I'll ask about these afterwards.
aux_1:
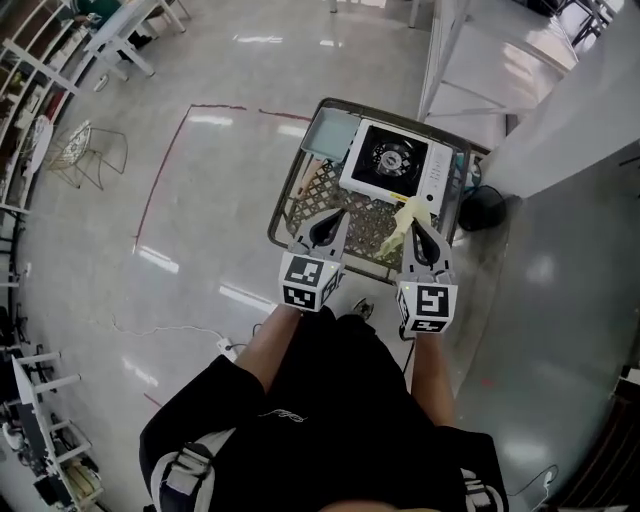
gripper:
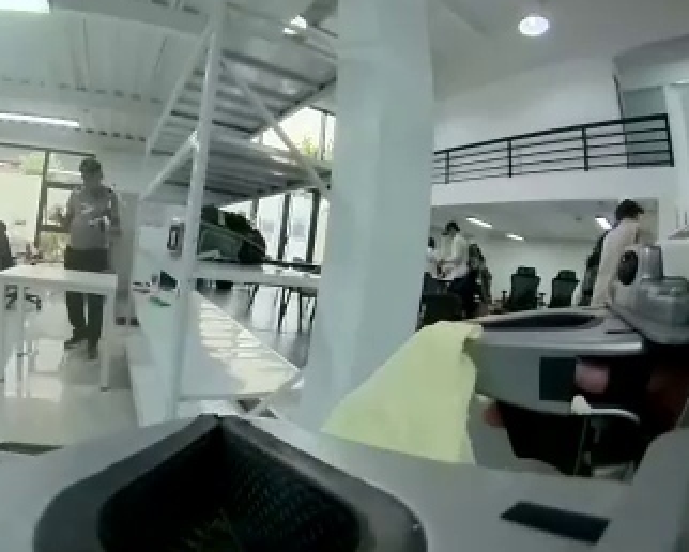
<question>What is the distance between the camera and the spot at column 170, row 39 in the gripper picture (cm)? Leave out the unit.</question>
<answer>214</answer>
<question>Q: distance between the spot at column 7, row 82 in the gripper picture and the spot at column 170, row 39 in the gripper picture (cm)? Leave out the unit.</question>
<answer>232</answer>
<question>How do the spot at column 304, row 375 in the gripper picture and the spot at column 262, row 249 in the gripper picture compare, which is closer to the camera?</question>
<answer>spot at column 304, row 375 in the gripper picture</answer>
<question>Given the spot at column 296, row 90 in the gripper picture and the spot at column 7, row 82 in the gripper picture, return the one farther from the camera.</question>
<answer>spot at column 7, row 82 in the gripper picture</answer>
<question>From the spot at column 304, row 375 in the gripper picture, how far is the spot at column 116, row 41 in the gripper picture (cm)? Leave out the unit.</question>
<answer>320</answer>
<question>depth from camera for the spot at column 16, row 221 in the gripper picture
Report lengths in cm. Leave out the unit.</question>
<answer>283</answer>
